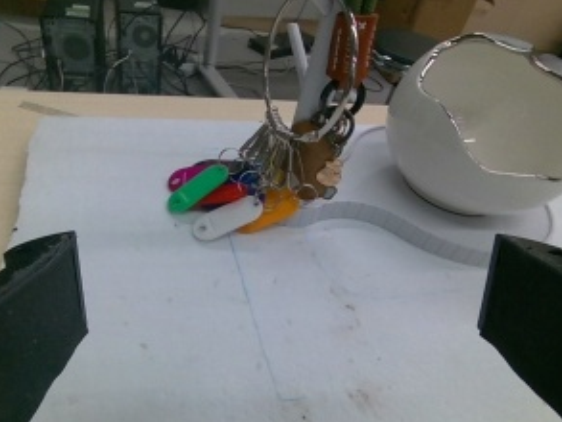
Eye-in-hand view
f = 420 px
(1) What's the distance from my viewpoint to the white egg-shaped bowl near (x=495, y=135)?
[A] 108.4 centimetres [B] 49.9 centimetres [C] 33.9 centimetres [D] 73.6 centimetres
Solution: C
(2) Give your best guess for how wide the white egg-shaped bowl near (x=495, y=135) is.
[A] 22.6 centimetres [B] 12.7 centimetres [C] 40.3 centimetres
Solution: B
